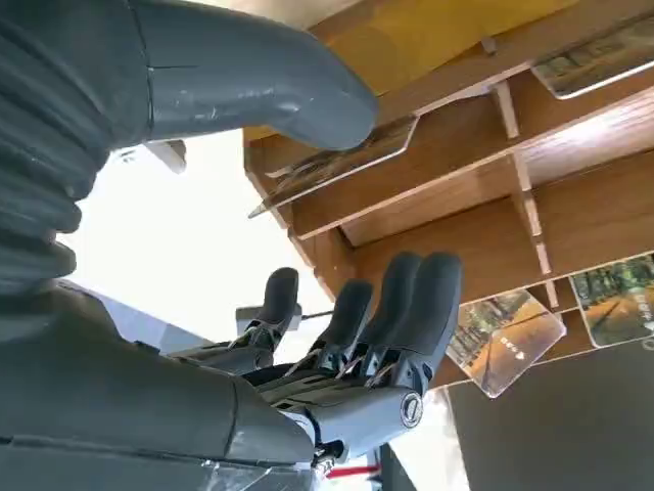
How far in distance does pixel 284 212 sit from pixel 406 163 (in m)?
0.06

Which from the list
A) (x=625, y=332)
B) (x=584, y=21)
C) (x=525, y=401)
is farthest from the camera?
(x=525, y=401)

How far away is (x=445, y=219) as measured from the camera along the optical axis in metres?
0.24

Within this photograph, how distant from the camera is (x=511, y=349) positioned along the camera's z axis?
225 mm

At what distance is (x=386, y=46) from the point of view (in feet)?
0.57

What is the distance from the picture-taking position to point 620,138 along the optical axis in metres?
0.21

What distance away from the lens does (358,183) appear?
192 millimetres

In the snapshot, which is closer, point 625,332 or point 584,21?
point 584,21

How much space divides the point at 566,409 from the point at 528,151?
196mm

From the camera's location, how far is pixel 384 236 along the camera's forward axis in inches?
9.99

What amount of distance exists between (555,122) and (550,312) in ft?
0.34

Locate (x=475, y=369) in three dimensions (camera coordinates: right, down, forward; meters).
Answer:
(0.080, 0.067, 0.231)

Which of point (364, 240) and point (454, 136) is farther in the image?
point (364, 240)

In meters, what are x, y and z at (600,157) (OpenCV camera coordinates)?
(0.139, -0.045, 0.213)

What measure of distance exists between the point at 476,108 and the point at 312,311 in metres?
0.32

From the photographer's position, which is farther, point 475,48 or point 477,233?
point 477,233

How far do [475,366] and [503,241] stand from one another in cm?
6.8

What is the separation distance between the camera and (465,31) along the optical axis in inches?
6.38

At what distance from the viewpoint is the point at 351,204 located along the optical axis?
19.0cm

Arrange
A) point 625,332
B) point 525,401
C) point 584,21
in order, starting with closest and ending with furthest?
point 584,21
point 625,332
point 525,401

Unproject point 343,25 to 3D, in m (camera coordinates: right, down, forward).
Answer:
(0.007, -0.093, 0.187)

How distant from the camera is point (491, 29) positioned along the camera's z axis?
15.9cm
